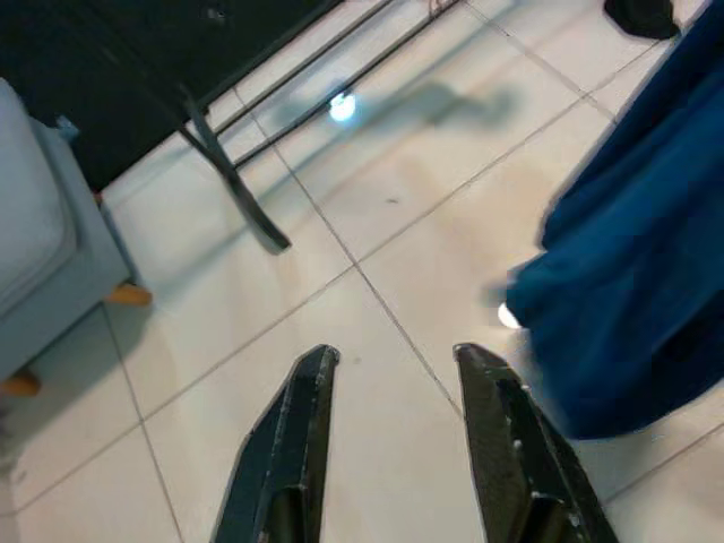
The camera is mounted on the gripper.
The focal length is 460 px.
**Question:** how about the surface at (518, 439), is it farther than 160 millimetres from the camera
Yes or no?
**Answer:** No.

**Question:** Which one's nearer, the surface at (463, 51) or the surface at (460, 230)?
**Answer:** The surface at (460, 230).

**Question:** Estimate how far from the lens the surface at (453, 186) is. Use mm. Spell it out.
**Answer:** Nine hundred twenty-five millimetres.

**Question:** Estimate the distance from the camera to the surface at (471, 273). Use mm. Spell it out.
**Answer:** Eight hundred sixty millimetres.

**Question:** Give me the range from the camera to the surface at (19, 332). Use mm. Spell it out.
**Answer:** Eight hundred thirty-three millimetres.

